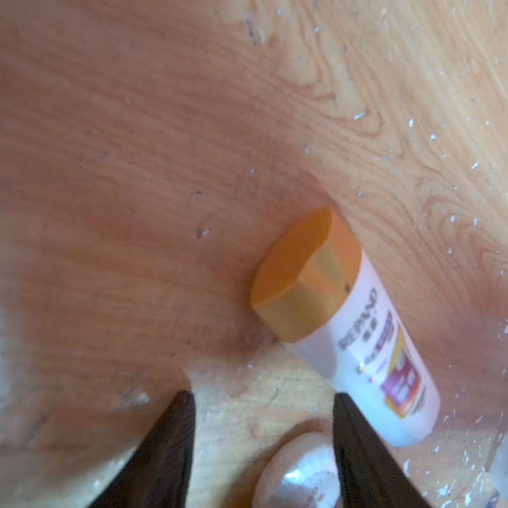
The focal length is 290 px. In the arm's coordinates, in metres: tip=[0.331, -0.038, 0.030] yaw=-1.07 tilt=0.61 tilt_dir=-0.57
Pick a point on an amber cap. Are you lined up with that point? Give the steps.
Amber cap: at (317, 276)
Where the gripper would land if it went straight down: (245, 384)
Error right in the picture ≈ 0.010 m
Error up in the picture ≈ 0.045 m
Picture right, in the arm's axes = (cos(yaw), sin(yaw)) = (cos(-1.07), sin(-1.07)) = (0.480, -0.877)
Picture up, in the arm's axes = (-sin(yaw), cos(yaw)) = (0.877, 0.480)
Move = error right × picture right + error up × picture up = 0.010 × (0.480, -0.877) + 0.045 × (0.877, 0.480) = (0.044, 0.013) m
Target = tip + move = (0.331, -0.038) + (0.044, 0.013) = (0.375, -0.025) m
Length of the move = √(0.044² + 0.013²) = 0.046 m
Lined up (within 0.02 m)? 0.046 ≥ 0.02, so no
